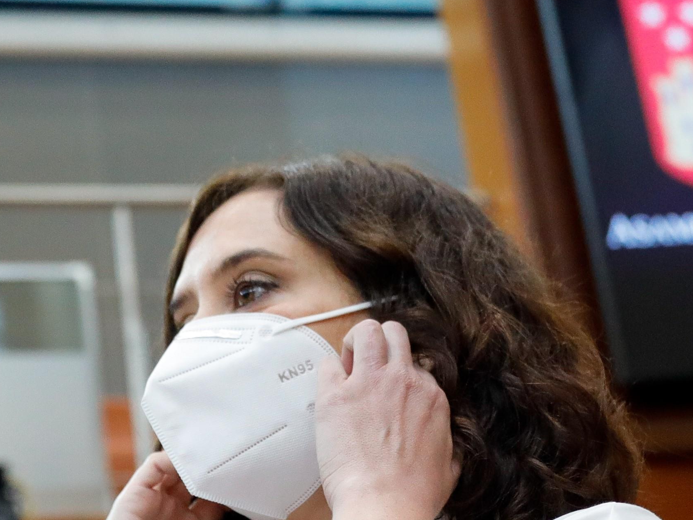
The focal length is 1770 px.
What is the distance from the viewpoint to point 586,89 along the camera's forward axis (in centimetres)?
512

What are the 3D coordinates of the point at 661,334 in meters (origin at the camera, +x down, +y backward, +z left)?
(0.20, -4.81, -0.85)

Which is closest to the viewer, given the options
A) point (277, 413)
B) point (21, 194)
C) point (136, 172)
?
point (277, 413)

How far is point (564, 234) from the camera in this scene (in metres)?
5.00

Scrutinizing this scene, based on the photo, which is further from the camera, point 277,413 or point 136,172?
point 136,172

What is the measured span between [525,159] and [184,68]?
5.98 meters

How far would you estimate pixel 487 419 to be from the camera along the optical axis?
1285 mm

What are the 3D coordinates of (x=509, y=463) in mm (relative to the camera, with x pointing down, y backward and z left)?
(145, -1256, -116)

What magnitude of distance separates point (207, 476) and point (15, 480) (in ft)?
13.0

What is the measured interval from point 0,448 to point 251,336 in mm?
4043

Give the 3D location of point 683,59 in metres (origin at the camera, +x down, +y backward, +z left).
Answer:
(-0.58, -5.23, -0.98)

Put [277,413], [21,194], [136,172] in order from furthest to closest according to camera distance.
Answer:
1. [136,172]
2. [21,194]
3. [277,413]

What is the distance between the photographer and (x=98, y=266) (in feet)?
27.1

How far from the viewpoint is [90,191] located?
5.99 meters

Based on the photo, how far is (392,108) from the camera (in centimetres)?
1099

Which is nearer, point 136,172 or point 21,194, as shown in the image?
point 21,194

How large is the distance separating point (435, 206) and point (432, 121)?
965cm

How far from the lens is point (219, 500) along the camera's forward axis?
1327mm

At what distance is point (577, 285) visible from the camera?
484cm

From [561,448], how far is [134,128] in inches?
372

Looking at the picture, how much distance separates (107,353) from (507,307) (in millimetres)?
4139

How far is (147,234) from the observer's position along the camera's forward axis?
6313 millimetres

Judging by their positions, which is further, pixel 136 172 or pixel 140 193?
pixel 136 172
